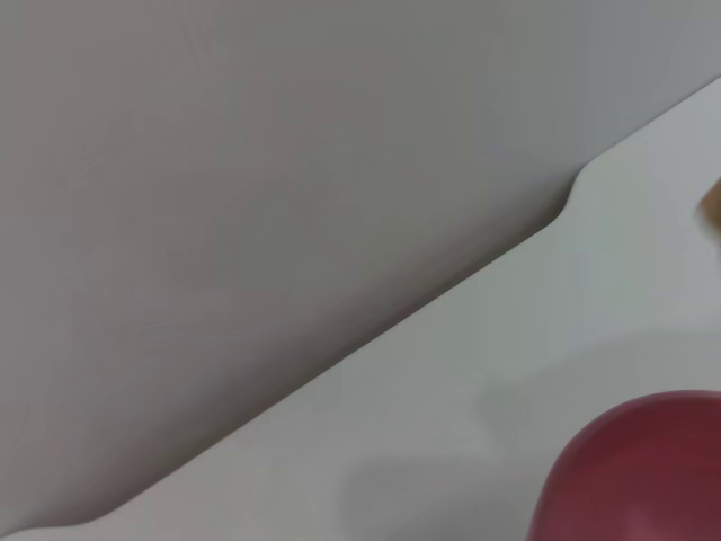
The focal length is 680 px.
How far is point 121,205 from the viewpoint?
0.279 meters

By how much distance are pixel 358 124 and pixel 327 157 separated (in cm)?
2.1

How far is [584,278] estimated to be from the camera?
396 mm

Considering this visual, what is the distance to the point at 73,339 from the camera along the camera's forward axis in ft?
1.012

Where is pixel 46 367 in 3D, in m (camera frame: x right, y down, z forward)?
(-0.137, 0.042, 0.310)

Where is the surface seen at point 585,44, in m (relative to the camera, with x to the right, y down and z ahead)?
(0.127, -0.125, 0.378)

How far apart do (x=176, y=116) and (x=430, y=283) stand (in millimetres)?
217

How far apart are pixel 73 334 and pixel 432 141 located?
0.647 ft

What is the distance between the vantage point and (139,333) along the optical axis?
327mm

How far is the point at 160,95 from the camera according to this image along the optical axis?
0.259 m

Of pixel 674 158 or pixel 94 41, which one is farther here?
pixel 674 158

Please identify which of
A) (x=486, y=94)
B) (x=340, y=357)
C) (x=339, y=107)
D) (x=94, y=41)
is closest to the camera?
(x=94, y=41)

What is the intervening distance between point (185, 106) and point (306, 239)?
0.104 metres

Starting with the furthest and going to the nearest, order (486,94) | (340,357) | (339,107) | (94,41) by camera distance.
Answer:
1. (340,357)
2. (486,94)
3. (339,107)
4. (94,41)

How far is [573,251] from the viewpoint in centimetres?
41.0

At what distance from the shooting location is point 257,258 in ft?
1.115

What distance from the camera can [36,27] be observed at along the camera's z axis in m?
0.222

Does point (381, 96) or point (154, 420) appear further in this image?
point (154, 420)

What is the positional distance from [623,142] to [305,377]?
26.0 cm

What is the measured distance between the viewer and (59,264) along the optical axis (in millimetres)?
281

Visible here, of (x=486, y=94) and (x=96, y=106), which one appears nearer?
(x=96, y=106)

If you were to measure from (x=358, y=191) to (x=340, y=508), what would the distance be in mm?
158

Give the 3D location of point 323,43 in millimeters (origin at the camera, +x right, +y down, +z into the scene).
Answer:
(-12, -95, 284)
